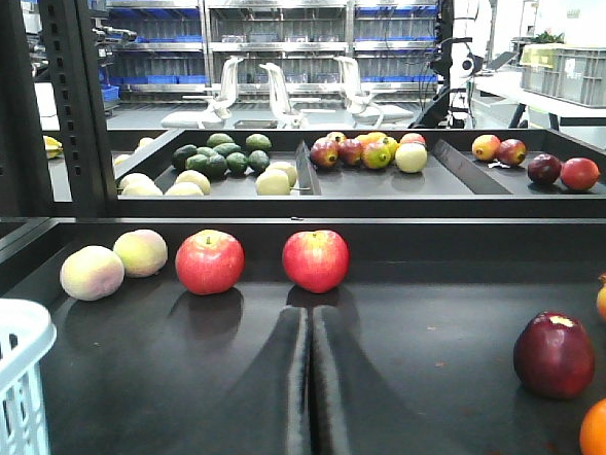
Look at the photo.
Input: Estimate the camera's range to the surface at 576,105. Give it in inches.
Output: Depth: 83.8 inches.
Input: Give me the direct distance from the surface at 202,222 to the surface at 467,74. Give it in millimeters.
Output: Estimated: 1741 millimeters.
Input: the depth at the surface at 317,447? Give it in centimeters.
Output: 9.6 centimeters.
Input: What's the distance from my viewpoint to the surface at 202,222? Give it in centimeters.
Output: Maybe 84.4 centimeters.
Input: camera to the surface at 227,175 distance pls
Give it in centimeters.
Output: Depth: 135.5 centimeters.
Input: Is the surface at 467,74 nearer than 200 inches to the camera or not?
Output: yes
